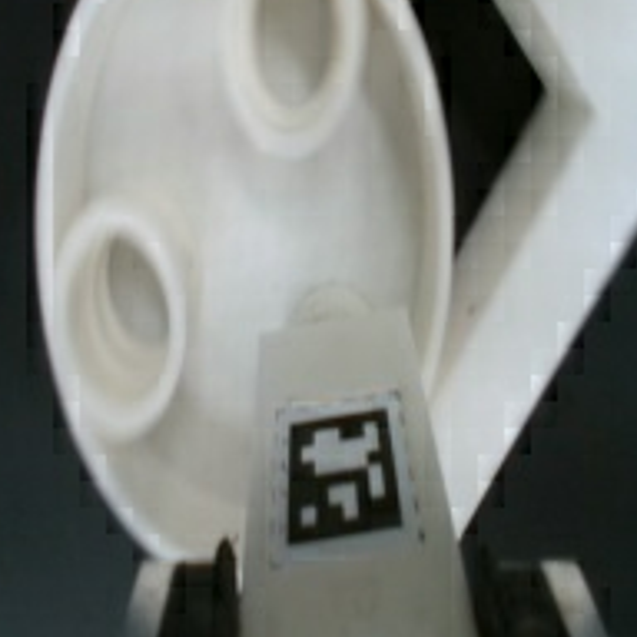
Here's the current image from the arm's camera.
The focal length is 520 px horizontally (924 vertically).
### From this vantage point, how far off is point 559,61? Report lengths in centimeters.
Estimated at 12.6 centimeters.

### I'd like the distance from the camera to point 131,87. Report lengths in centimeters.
I'd say 14.6 centimeters.

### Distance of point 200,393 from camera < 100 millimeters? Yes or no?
no

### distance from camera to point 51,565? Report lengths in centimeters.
That's 17.9 centimeters.

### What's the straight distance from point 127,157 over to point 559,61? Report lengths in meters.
It's about 0.115 meters.

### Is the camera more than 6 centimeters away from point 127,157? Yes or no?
yes

